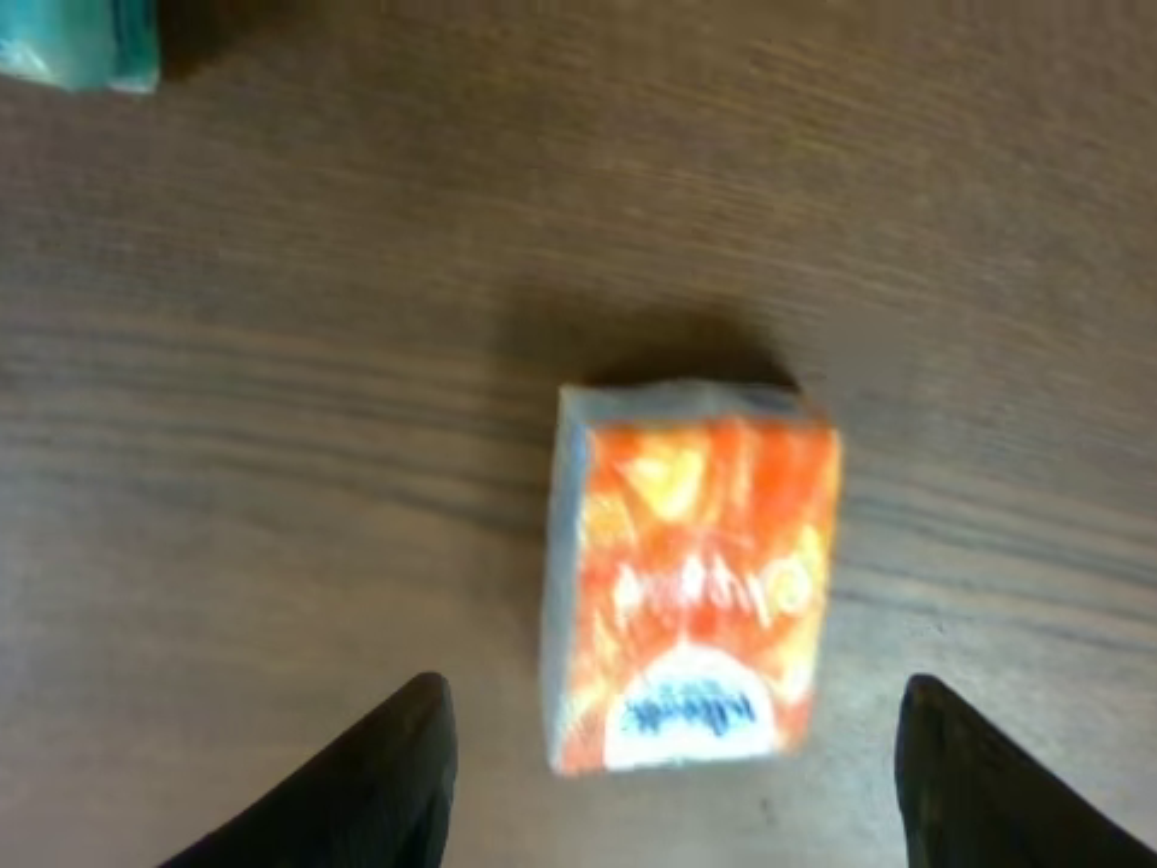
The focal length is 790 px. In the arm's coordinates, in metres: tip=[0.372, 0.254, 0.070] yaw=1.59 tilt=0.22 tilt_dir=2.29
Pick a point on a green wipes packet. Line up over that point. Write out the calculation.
Green wipes packet: pixel (71, 44)
Going straight down, the gripper lands at: (621, 552)
Gap right in the image ≈ -0.074 m
Gap up in the image ≈ 0.080 m
Image right, in the arm's axes = (cos(yaw), sin(yaw)) = (cos(1.59), sin(1.59)) = (-0.019, 1.000)
Image up, in the arm's axes = (-sin(yaw), cos(yaw)) = (-1.000, -0.019)
Move = gap right × image right + gap up × image up = -0.074 × (-0.019, 1.000) + 0.080 × (-1.000, -0.019) = (-0.079, -0.076) m
New position = tip + move = (0.372, 0.254) + (-0.079, -0.076) = (0.293, 0.178) m
Distance to move = √((-0.079)² + (-0.076)²) = 0.110 m
Lined up before the move (within 0.02 m)? 0.110 ≥ 0.02, so no
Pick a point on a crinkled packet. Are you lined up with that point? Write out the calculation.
Crinkled packet: pixel (697, 461)
Going straight down, the gripper lands at: (621, 552)
Gap right in the image ≈ 0.014 m
Gap up in the image ≈ 0.016 m
Image right, in the arm's axes = (cos(yaw), sin(yaw)) = (cos(1.59), sin(1.59)) = (-0.019, 1.000)
Image up, in the arm's axes = (-sin(yaw), cos(yaw)) = (-1.000, -0.019)
Move = gap right × image right + gap up × image up = 0.014 × (-0.019, 1.000) + 0.016 × (-1.000, -0.019) = (-0.016, 0.014) m
New position = tip + move = (0.372, 0.254) + (-0.016, 0.014) = (0.356, 0.268) m
Distance to move = √((-0.016)² + 0.014²) = 0.021 m
Lined up (within 0.02 m)? 0.021 ≥ 0.02, so no
